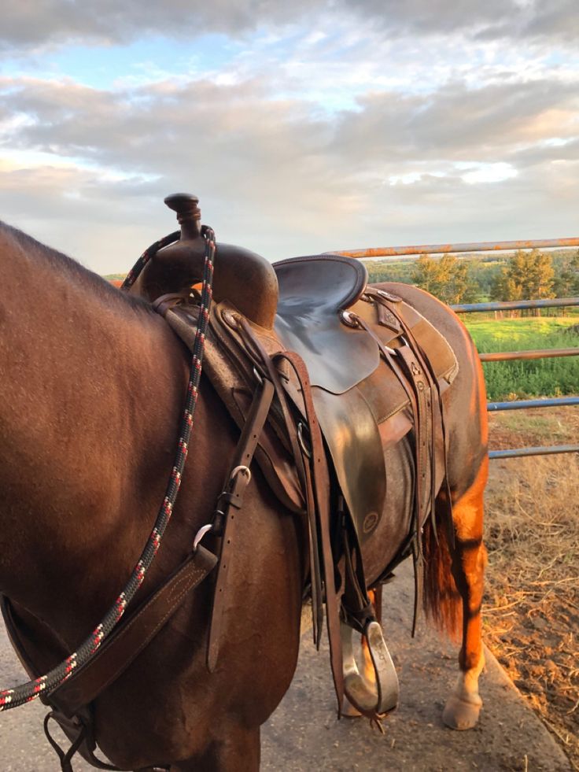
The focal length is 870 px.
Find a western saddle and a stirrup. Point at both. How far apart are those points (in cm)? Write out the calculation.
Western saddle: at (315, 410), depth ≈ 137.2 cm
Stirrup: at (381, 670), depth ≈ 151.5 cm
Offset across the image ≈ 47.1 cm
Depth offset = 151.5 - 137.2 = 14.3 cm
Distance = √(offset across the image² + depth offset²) = √(47.1² + 14.3²) = 49.2 cm
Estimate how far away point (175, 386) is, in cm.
120.7
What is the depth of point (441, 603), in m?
2.082
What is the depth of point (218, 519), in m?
1.179
